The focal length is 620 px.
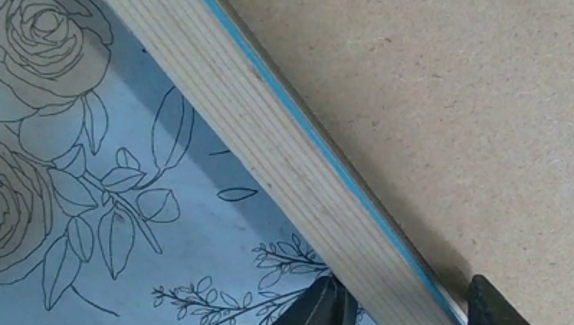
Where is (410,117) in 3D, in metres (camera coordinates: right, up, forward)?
(0.027, 0.010, 0.134)

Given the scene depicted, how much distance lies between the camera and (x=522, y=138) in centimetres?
13.4

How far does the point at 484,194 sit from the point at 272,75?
0.054 m

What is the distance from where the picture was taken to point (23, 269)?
15.6cm

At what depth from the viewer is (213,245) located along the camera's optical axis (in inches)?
6.04

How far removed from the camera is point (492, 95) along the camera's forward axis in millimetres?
132

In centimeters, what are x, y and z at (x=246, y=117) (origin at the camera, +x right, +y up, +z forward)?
(-0.7, 0.9, 12.5)

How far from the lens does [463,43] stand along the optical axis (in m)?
0.129

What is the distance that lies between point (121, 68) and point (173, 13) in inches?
1.12

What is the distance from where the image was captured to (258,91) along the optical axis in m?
0.123

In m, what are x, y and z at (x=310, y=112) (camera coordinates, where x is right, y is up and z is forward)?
(0.006, 0.010, 0.135)

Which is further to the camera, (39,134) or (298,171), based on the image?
(39,134)

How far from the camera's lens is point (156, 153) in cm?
14.8

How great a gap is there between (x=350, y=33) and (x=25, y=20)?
2.63 inches

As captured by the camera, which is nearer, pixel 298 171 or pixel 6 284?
pixel 298 171

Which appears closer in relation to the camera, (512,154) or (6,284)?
(512,154)

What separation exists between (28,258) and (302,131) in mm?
74

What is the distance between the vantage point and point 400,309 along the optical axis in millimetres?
137

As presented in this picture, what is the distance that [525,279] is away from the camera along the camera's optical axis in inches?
5.63

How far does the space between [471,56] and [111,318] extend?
0.347 ft

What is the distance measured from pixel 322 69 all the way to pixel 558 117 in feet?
0.177
